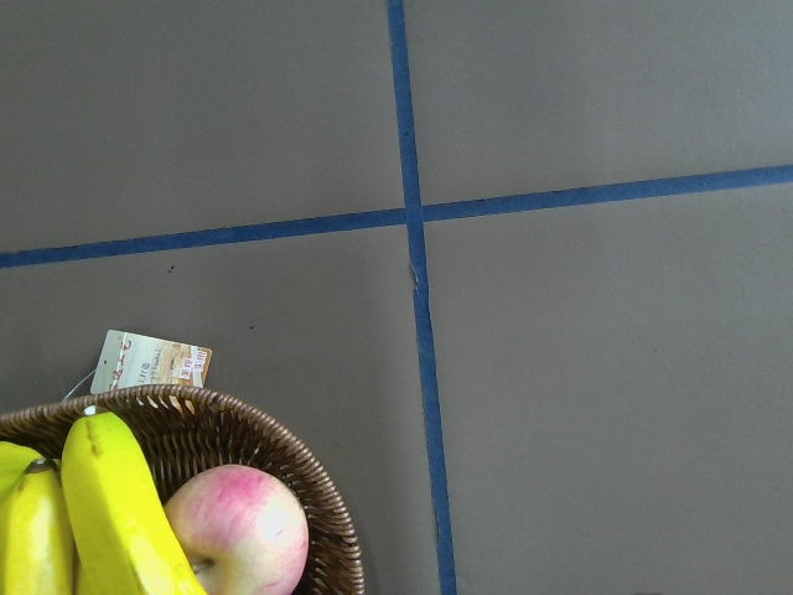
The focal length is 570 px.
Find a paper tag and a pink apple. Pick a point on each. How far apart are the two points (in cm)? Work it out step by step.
Paper tag: at (151, 361), depth ≈ 36.2 cm
Pink apple: at (236, 527), depth ≈ 28.5 cm
Difference in the image plane ≈ 10.5 cm
Depth difference = 36.2 - 28.5 = 7.7 cm
Total distance = √(difference in the image plane² + depth difference²) = √(10.5² + 7.7²) = 13.0 cm
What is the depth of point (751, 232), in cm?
33.4
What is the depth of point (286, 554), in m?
0.287
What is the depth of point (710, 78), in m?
0.334
